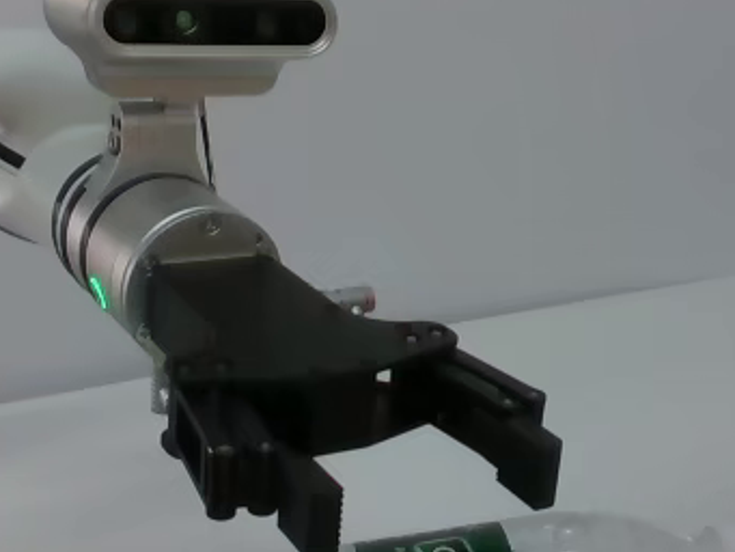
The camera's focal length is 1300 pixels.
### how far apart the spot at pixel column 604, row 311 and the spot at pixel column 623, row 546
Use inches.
approx. 17.0 in

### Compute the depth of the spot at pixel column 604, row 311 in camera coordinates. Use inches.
approx. 35.4 in

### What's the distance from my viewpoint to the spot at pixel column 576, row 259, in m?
approx. 0.925 m

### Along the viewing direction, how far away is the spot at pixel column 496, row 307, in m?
approx. 0.920 m

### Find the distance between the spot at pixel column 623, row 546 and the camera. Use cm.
approx. 47.8 cm

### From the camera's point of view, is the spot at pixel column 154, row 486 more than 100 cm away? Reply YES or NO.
NO

